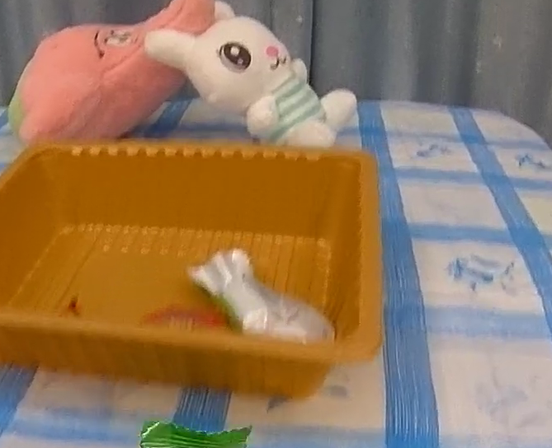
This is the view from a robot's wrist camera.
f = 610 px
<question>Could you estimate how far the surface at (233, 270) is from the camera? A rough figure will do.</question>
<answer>39 cm or so.</answer>
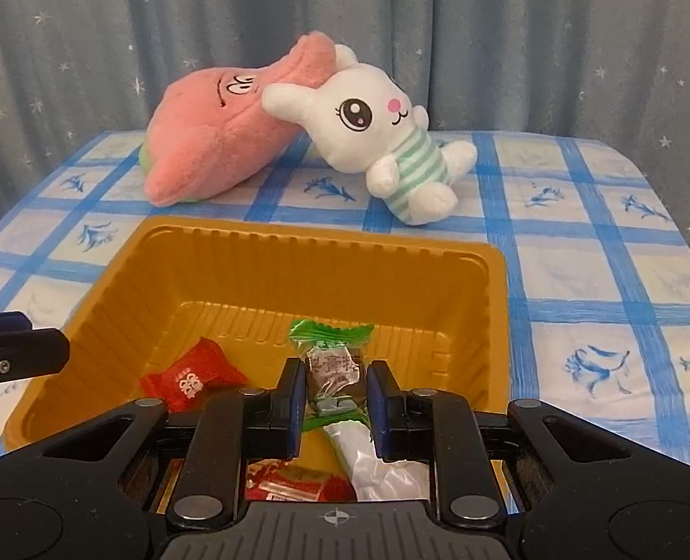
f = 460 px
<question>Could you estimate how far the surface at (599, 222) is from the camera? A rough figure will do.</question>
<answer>43 cm or so.</answer>
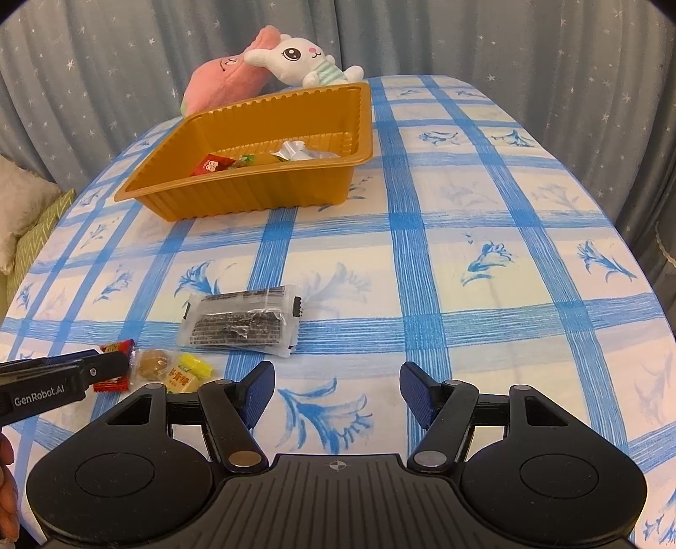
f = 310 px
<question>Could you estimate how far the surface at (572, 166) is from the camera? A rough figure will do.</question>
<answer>79 cm or so.</answer>
